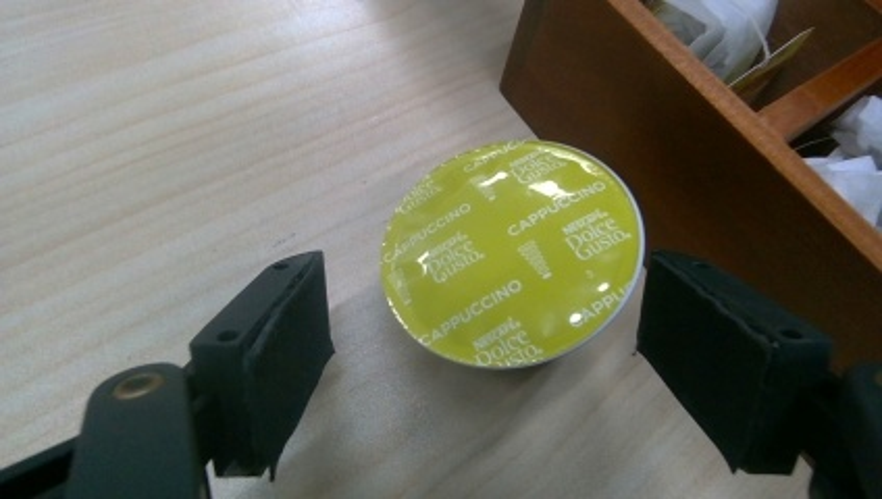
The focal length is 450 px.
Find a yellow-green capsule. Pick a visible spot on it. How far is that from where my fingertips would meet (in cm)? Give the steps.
Where the fingertips would meet: at (479, 279), depth ≈ 11.4 cm
Yellow-green capsule: at (514, 250), depth ≈ 8.5 cm
Forward = object depth - fingertip depth = 8.5 - 11.4 = -2.9 cm
Right of the fingertips ≈ 0.4 cm
Down from the fingertips ≈ -0.7 cm
Total distance = √(forward² + right² + down²) = √((-2.9)² + 0.4² + (-0.7)²) = 3.0 cm
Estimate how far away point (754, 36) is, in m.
0.109
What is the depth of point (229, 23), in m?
0.151
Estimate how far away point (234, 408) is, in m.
0.064
